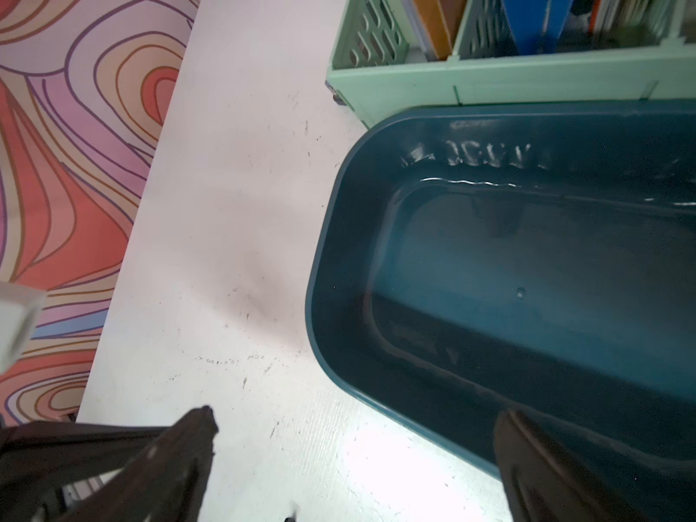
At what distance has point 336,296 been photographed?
21.4 cm

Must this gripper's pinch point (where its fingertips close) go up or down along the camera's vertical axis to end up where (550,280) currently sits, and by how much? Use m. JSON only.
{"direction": "up", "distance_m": 0.039}

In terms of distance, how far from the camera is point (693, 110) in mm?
112

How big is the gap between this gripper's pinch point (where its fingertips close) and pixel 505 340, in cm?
13.7

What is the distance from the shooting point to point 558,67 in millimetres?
122

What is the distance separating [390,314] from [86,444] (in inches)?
7.45

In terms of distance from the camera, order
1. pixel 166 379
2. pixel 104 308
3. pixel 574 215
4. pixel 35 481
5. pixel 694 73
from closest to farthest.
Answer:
1. pixel 694 73
2. pixel 35 481
3. pixel 574 215
4. pixel 166 379
5. pixel 104 308

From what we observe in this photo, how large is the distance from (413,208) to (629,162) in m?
0.131

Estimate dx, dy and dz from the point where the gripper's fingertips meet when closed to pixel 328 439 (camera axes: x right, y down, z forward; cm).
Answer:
(-2.1, 9.1, 15.4)

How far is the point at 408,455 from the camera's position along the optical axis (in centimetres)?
21.4

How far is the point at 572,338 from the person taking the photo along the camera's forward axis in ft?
0.561

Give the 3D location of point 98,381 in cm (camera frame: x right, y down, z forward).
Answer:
(-38.0, 17.3, 46.4)

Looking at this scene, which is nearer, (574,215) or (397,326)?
(574,215)

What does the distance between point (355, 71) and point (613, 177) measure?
16.4 cm

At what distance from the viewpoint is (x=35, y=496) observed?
142 mm

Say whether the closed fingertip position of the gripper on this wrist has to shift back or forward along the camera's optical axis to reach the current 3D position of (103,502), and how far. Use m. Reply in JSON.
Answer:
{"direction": "back", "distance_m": 0.033}

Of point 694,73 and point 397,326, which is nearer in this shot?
point 694,73

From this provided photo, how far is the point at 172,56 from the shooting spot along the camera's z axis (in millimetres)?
508

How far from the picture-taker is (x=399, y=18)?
0.751ft

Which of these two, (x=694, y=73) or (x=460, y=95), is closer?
(x=694, y=73)

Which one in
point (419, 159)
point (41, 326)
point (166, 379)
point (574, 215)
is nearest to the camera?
point (574, 215)

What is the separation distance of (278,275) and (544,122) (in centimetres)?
24.9

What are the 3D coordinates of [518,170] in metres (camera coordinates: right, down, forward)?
(0.114, -0.057, 0.191)

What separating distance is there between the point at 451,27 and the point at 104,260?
0.588 meters

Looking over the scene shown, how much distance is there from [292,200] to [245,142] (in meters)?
0.117

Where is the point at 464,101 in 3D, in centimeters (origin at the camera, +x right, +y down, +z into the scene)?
(6.7, -8.5, 16.5)

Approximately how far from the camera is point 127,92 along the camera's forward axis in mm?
474
